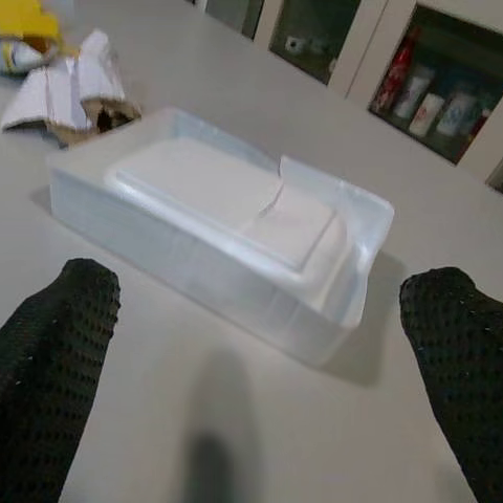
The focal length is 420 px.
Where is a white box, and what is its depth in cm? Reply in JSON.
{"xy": [302, 306], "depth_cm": 16.7}
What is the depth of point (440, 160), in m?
0.442
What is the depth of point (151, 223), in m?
0.185
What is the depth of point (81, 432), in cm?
7.7
